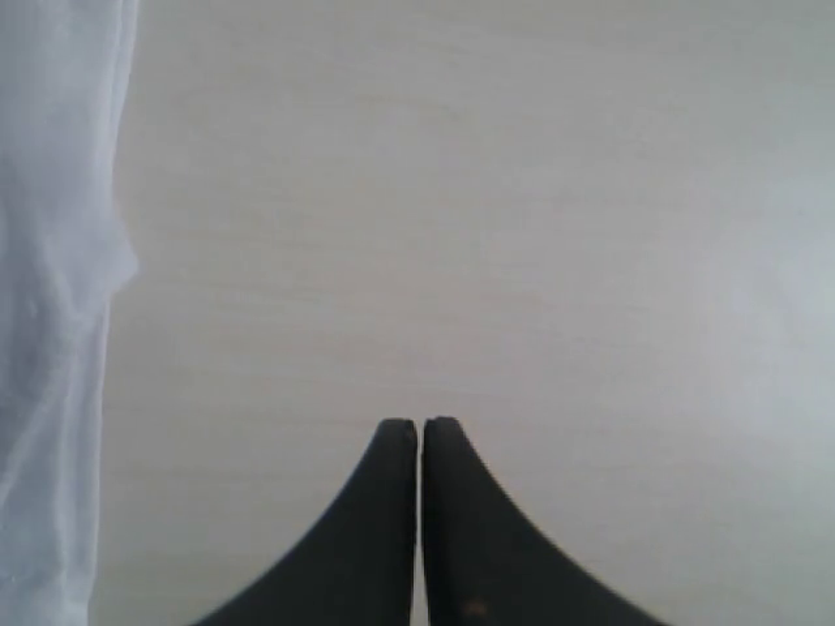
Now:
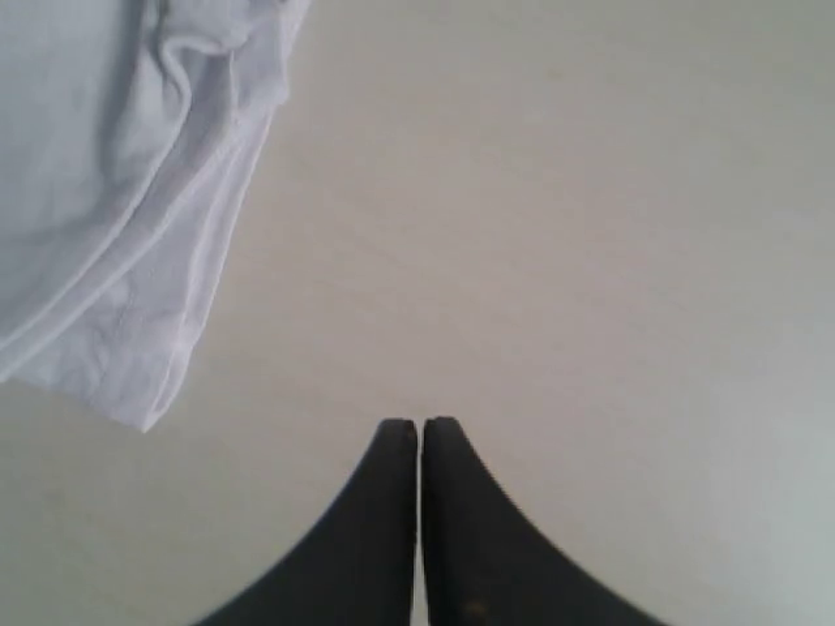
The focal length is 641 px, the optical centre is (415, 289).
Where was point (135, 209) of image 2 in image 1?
out of view
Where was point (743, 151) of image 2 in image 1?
[445, 113]
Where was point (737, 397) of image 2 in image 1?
[545, 382]
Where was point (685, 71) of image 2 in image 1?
[343, 41]
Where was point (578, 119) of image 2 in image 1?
[239, 140]
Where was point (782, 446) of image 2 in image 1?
[610, 413]
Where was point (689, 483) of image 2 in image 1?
[531, 495]
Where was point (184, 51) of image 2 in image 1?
out of view
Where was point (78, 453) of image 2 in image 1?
out of view
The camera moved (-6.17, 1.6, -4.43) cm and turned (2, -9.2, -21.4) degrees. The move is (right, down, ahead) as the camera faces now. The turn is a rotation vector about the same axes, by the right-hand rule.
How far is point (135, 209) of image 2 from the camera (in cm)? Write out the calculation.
Same point in image 1: out of view, so can't triangulate
Estimated depth ≈ 22.0 cm
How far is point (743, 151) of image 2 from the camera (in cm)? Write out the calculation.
Same point in image 1: (445, 113)
Lens distortion: small
Without the rotation = (445, 113) rotated by (-2, 9.2, 21.4) degrees = (607, 174)
Shift in x = 607 − 743 = -136 px
Pixels from centre = 607 − 415 = 192 px
Depth = (focal length × move right − pixels from centre × move ahead) ÷ shift = (641 × (-6.17) − 192 × (-4.43)) ÷ (-136) = (-3954.97 − (-850.56)) ÷ (-136) = -3104.41 ÷ (-136) = 22.8 cm
